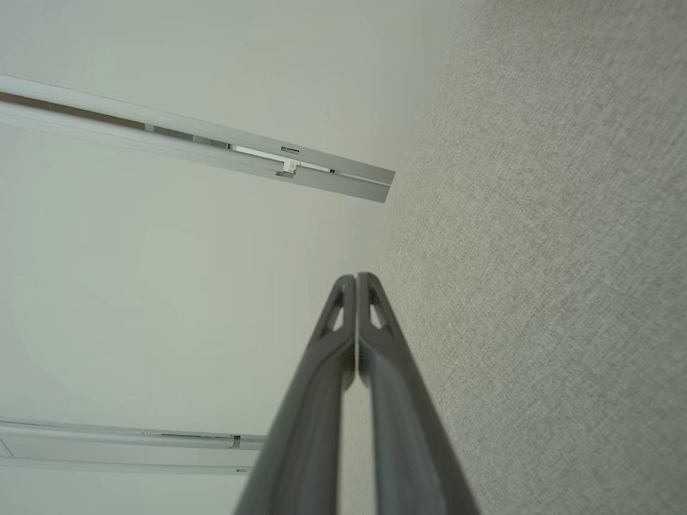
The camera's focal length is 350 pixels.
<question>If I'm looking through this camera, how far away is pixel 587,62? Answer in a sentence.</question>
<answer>The range from the camera to pixel 587,62 is 6.7 in.</answer>
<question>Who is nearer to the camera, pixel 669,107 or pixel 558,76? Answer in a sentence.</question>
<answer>From the camera's viewpoint, the closer of pixel 669,107 and pixel 558,76 is pixel 669,107.</answer>
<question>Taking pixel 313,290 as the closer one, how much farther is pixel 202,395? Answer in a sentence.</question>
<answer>From the viewpoint, pixel 202,395 is farther than pixel 313,290 by approximately 7.6 in.</answer>
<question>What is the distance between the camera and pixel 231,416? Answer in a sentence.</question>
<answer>Relative to the camera, pixel 231,416 sits at a depth of 46.0 in.</answer>
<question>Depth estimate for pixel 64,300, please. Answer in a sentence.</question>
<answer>The range from the camera to pixel 64,300 is 33.1 in.</answer>
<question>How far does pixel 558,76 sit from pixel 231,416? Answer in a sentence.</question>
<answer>In the real scene, pixel 231,416 and pixel 558,76 are separated by 49.8 in, point to point.</answer>
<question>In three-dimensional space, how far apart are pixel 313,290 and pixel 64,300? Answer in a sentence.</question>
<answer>The direct distance between pixel 313,290 and pixel 64,300 works out to 23.9 in.</answer>
